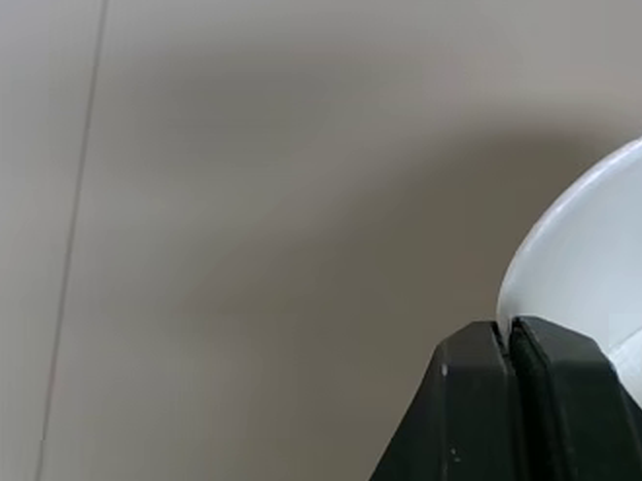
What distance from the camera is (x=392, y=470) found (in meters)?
0.066

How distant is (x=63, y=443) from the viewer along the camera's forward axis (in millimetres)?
225

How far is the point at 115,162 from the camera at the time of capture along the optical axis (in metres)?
0.240

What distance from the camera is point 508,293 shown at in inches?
3.84

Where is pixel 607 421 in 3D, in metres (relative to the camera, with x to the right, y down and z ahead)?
(0.025, 0.016, 0.065)

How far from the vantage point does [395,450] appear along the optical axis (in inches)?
2.69

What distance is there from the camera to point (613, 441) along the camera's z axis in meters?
0.063

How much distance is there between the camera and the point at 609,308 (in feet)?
0.441

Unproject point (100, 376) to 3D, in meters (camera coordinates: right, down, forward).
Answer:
(-0.062, 0.039, 0.225)

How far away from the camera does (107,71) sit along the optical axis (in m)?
0.249

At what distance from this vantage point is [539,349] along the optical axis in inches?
3.01

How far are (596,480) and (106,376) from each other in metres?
0.186

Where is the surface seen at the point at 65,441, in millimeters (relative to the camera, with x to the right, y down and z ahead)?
(-72, 57, 225)
